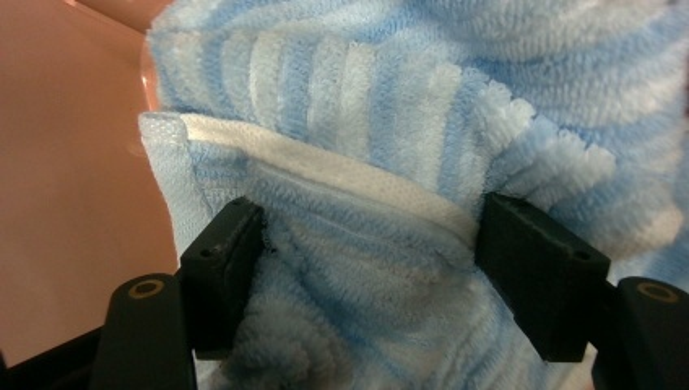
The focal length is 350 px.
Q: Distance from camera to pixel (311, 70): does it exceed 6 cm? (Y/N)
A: Y
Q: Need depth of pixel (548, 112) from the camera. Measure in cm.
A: 8.6 cm
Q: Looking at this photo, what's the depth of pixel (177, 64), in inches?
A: 3.7 in
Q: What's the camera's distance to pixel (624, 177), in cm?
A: 8.4 cm
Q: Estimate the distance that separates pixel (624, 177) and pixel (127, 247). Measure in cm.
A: 16.2 cm
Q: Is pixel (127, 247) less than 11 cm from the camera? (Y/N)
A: N
